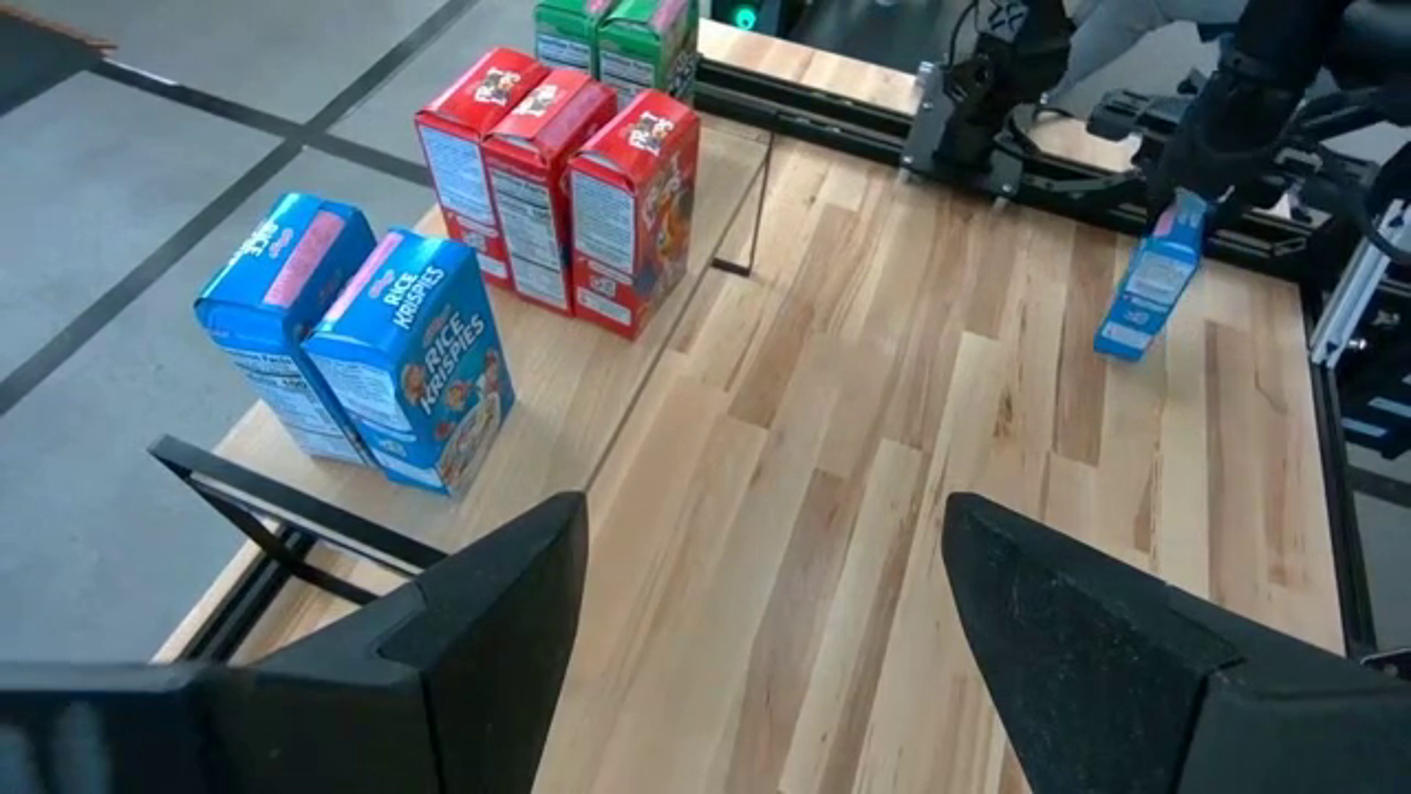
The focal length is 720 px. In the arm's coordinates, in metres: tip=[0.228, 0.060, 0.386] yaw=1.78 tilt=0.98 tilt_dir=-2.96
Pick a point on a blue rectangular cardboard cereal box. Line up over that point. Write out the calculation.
Blue rectangular cardboard cereal box: at (267, 296)
Where the gripper would land: below the picture
Offset right in the picture: about -0.188 m
Offset up in the picture: about 0.158 m
Picture right, in the arm's axes = (cos(yaw), sin(yaw)) = (cos(1.78), sin(1.78)) = (-0.208, 0.978)
Picture up, in the arm's axes = (-sin(yaw), cos(yaw)) = (-0.978, -0.208)
Move = offset right * picture right + offset up * picture up = -0.188 * (-0.208, 0.978) + 0.158 * (-0.978, -0.208) = (-0.115, -0.217) m
Goal = tip + move = (0.228, 0.060) + (-0.115, -0.217) = (0.113, -0.157) m
Distance to move = sqrt((-0.115)^2 + (-0.217)^2) = 0.246 m
Lined up before the move (within 0.02 m)? 0.246 >= 0.02, so no
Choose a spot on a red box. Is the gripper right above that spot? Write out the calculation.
Red box: at (565, 109)
Where the gripper would land: below the picture
Offset right in the picture: about -0.083 m
Offset up in the picture: about 0.295 m
Picture right, in the arm's axes = (cos(yaw), sin(yaw)) = (cos(1.78), sin(1.78)) = (-0.208, 0.978)
Picture up, in the arm's axes = (-sin(yaw), cos(yaw)) = (-0.978, -0.208)
Move = offset right * picture right + offset up * picture up = -0.083 * (-0.208, 0.978) + 0.295 * (-0.978, -0.208) = (-0.271, -0.143) m
Goal = tip + move = (0.228, 0.060) + (-0.271, -0.143) = (-0.043, -0.083) m
Distance to move = sqrt((-0.271)^2 + (-0.143)^2) = 0.306 m
Lined up (within 0.02 m)? 0.306 >= 0.02, so no
